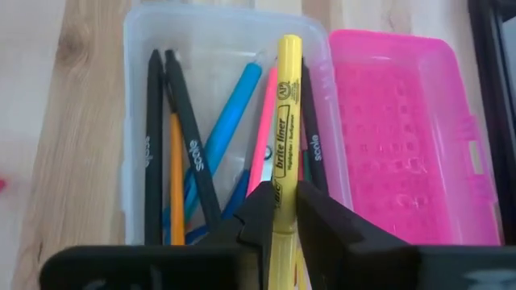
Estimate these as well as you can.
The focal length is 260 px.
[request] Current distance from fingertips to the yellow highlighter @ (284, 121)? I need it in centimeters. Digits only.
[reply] 3.0
